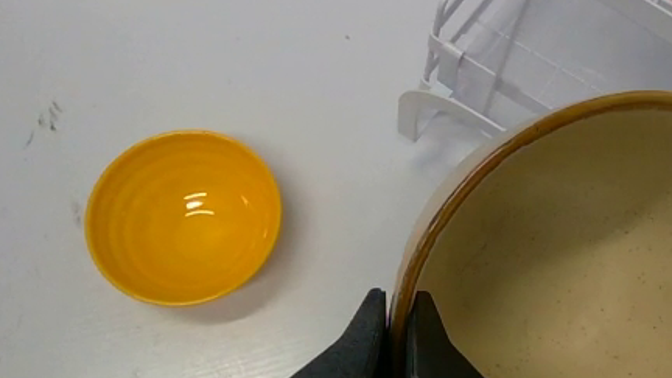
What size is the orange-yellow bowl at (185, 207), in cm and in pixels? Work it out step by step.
Actual size ≈ 12.7 cm
Opposite edges: (86, 218), (280, 218)
Apparent size = 280 - 86 = 194 px
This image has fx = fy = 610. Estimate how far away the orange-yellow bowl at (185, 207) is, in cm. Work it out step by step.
Distance from the camera = focal length × actual size / apparent size = 610 × 12.7 / 194 = 39.9 cm
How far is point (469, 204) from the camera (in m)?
0.172
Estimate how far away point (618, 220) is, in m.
0.185
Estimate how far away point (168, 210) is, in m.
0.433
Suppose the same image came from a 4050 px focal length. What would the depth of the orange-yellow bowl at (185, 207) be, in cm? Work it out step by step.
Distance from the camera = focal length × actual size / apparent size = 4050 × 12.7 / 194 = 265.1 cm
